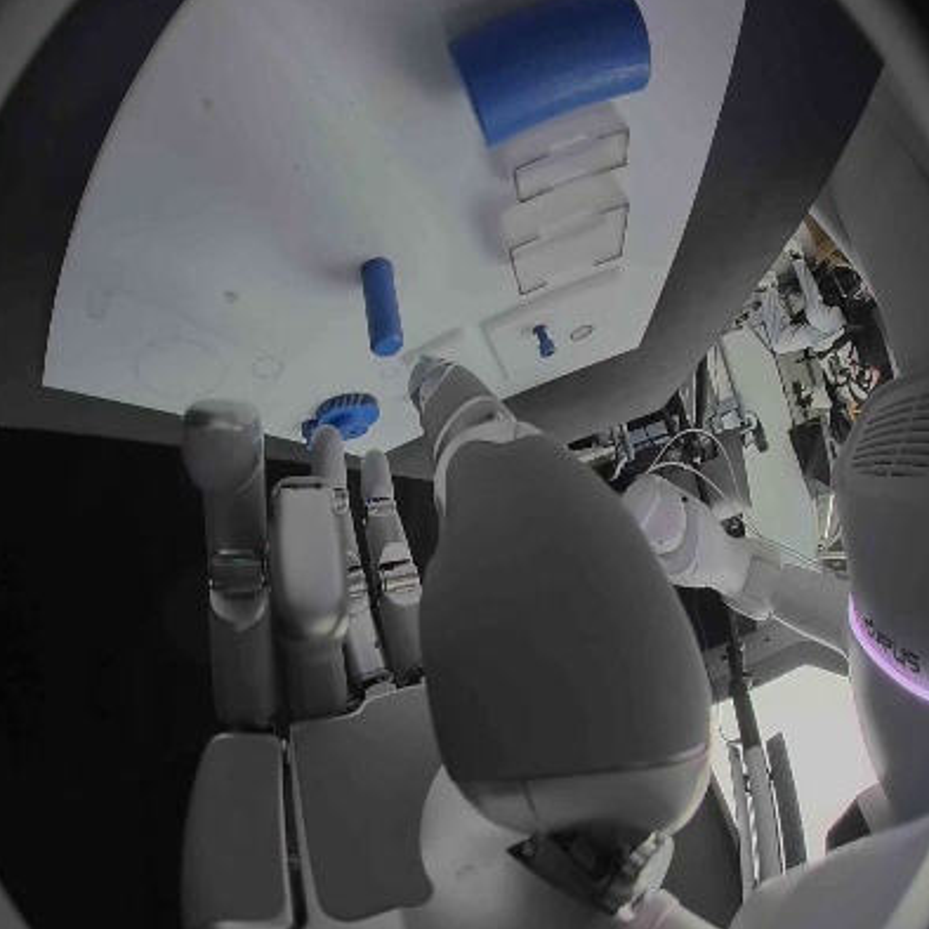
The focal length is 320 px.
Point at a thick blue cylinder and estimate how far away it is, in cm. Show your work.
Position in the image: (378, 286)
Opposite edges: (375, 261), (388, 354)
Size in the image = √((388 − 375)² + (354 − 261)²) = 94 px
True size ≈ 4.1 cm
Distance = focal length × true size ÷ size in the image = 320 × 4.1 ÷ 94 = 14.0 cm
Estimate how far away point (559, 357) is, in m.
0.303
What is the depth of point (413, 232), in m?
0.137
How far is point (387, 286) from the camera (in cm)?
13.6
